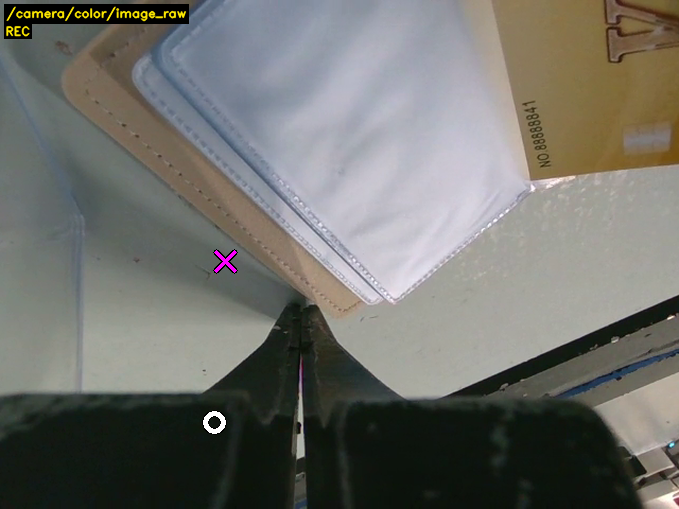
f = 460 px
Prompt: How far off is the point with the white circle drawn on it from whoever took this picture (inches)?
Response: About 1.3 inches.

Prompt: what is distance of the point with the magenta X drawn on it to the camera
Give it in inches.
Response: About 4.8 inches.

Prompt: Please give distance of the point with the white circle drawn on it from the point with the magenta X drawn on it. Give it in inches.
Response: About 3.6 inches.

